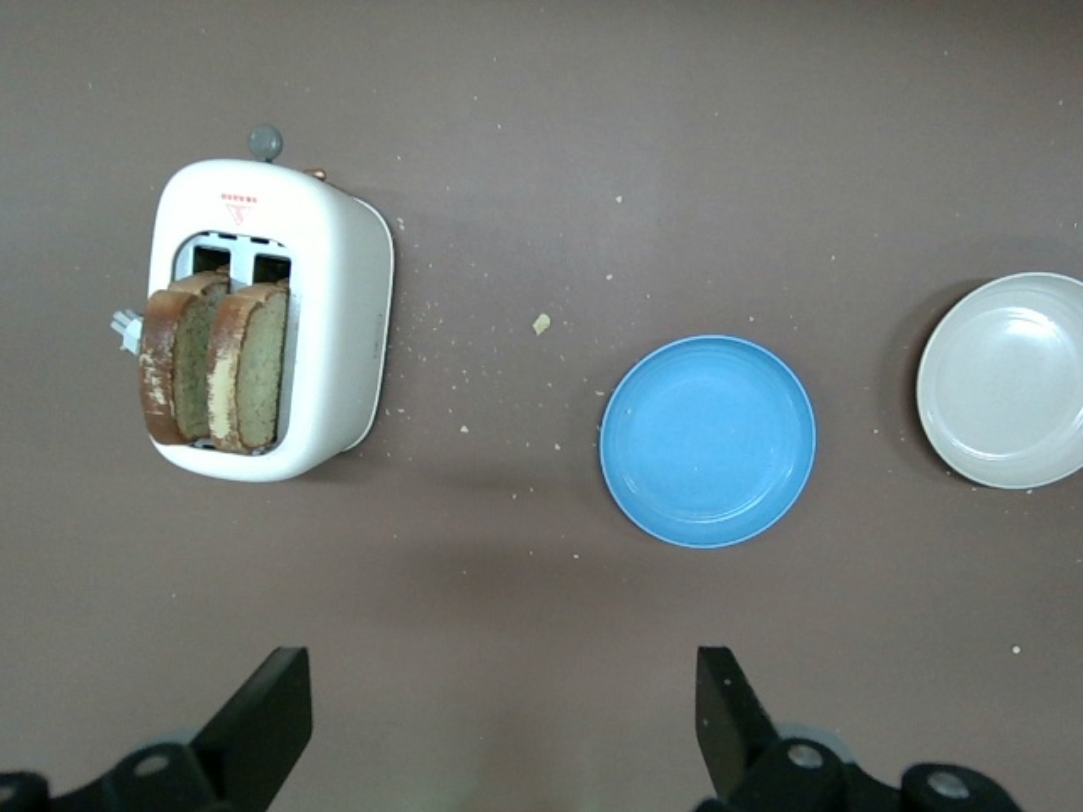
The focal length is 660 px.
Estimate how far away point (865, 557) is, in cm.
64.3
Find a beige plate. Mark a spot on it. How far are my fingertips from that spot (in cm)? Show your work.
Where the fingertips would meet: pixel (506, 660), depth ≈ 16.4 cm
Beige plate: pixel (1007, 381), depth ≈ 60.8 cm
Forward = object depth - fingertip depth = 60.8 - 16.4 = 44.4 cm
Right of the fingertips ≈ 44.1 cm
Down from the fingertips ≈ -9.2 cm
Straight-line distance = √(forward² + right² + down²) = √(44.4² + 44.1² + (-9.2)²) = 63.3 cm
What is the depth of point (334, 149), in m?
0.585
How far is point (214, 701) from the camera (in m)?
0.667
